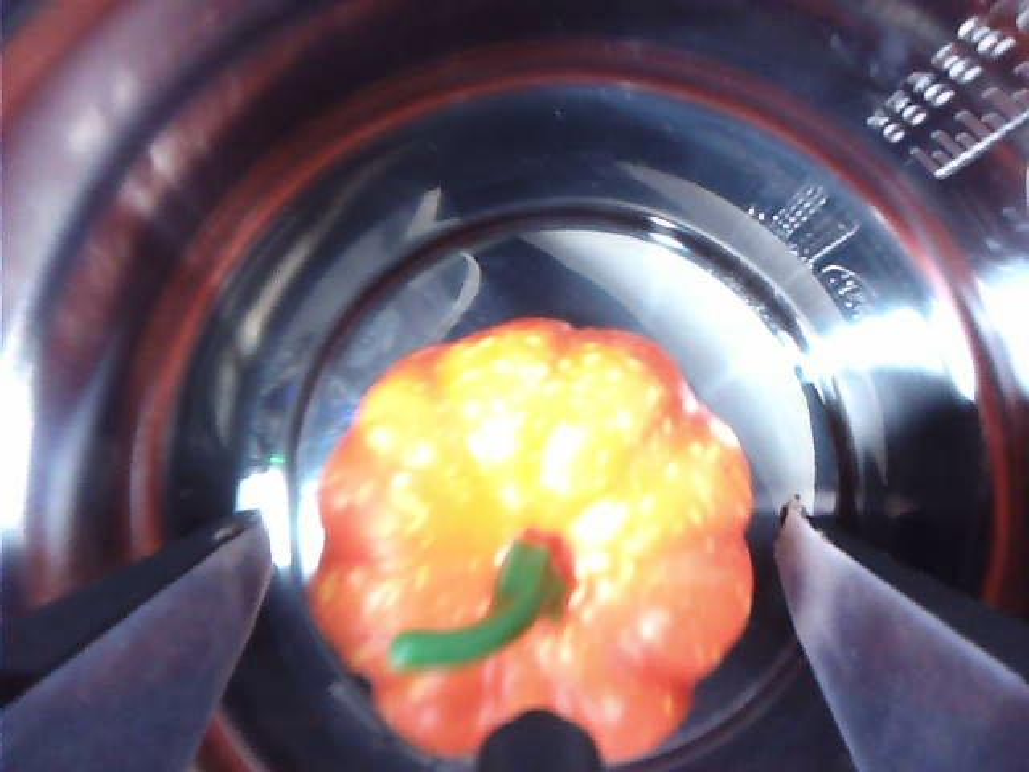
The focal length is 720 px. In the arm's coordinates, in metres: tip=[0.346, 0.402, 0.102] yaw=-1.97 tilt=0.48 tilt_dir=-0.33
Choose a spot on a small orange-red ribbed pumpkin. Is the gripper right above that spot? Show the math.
Small orange-red ribbed pumpkin: pixel (541, 618)
Spot straight below the gripper: (526, 524)
Offset right in the picture: about 0.002 m
Offset up in the picture: about -0.011 m
Picture right, in the arm's axes = (cos(yaw), sin(yaw)) = (cos(-1.97), sin(-1.97)) = (-0.389, -0.921)
Picture up, in the arm's axes = (-sin(yaw), cos(yaw)) = (0.921, -0.389)
Move = offset right * picture right + offset up * picture up = 0.002 * (-0.389, -0.921) + (-0.011) * (0.921, -0.389) = (-0.011, 0.002) m
Goal = tip + move = (0.346, 0.402) + (-0.011, 0.002) = (0.335, 0.404) m
Length of the move = sqrt((-0.011)^2 + 0.002^2) = 0.011 m
Lined up (within 0.02 m)? 0.011 < 0.02, so yes
